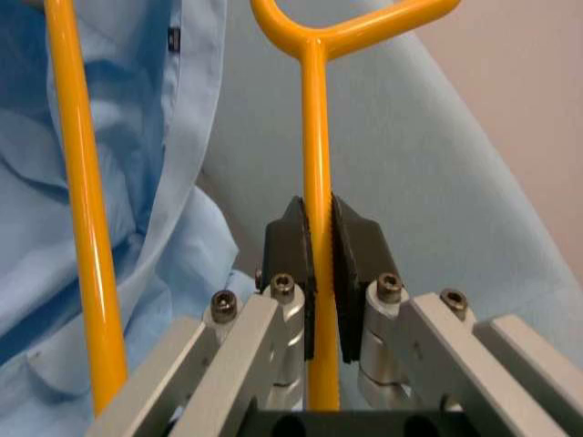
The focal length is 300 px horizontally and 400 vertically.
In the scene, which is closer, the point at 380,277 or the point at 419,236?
the point at 380,277

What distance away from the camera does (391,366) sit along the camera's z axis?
0.287 ft

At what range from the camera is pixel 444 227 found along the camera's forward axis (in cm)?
45.3

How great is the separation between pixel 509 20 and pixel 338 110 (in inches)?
12.32

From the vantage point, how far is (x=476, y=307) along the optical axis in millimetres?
450

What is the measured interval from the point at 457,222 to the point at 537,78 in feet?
0.803

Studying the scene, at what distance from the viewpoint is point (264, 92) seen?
50.0 cm

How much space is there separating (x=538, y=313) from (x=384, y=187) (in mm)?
242

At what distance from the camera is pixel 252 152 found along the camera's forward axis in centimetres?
52.0

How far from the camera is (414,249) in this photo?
1.540 feet

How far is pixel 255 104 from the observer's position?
0.507 m

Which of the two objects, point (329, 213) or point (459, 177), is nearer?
point (329, 213)

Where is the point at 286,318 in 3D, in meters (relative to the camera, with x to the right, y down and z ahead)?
(-0.001, 0.020, 0.082)

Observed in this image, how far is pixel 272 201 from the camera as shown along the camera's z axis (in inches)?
20.58

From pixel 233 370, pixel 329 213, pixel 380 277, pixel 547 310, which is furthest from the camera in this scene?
pixel 547 310

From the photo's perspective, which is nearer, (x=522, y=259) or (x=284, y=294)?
(x=284, y=294)

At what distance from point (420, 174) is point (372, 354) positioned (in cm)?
41.3

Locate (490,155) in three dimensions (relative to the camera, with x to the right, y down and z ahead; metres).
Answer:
(0.307, -0.076, 0.452)

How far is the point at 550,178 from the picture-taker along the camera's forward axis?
51.0cm

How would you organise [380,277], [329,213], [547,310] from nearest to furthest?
[380,277] → [329,213] → [547,310]

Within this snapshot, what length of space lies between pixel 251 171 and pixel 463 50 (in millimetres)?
407

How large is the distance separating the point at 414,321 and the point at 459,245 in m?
0.442

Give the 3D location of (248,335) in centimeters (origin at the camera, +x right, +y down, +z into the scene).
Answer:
(-1.0, 2.0, 6.9)
